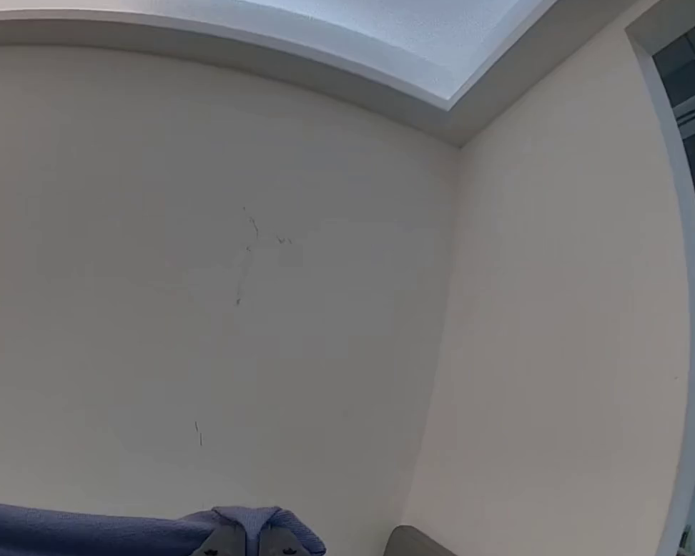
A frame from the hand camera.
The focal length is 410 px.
Query: How far away from the viewer does the spot at (426, 184) sit (mm)?
Result: Looks like 1426 mm.
Query: How far away from the viewer does the spot at (418, 392) sit (mm)?
Result: Looks like 1225 mm.
Query: How far away from the viewer does the spot at (6, 112) sit (mm)?
Result: Looks like 1000 mm.
Query: How far away from the viewer does the spot at (119, 365) sit (mm)?
Result: Looks like 950 mm.
Query: How far away from the viewer does the spot at (528, 152) sit (mm)?
Result: Looks like 1147 mm.
Query: How far away from the viewer does the spot at (394, 21) sit (mm)?
Result: Looks like 1381 mm.
Query: Find the depth of the spot at (244, 381). Measure in mm.
Result: Depth: 1057 mm.
